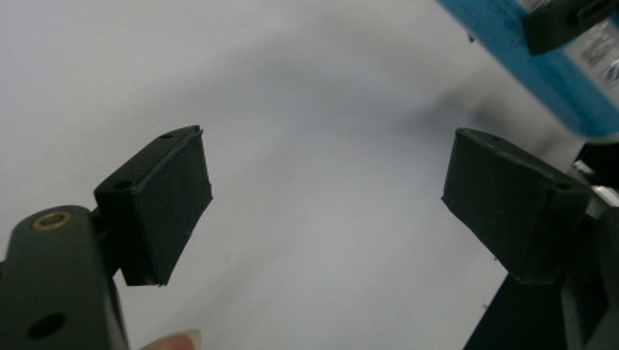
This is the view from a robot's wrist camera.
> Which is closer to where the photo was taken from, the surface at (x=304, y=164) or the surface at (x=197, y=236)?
the surface at (x=197, y=236)
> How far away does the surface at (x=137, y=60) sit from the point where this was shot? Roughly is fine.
8 inches
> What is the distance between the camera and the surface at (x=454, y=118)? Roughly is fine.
12 inches
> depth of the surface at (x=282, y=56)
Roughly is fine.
10 inches
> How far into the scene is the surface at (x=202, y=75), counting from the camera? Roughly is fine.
9 inches
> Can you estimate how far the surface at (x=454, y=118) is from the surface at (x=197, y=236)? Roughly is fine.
10 inches
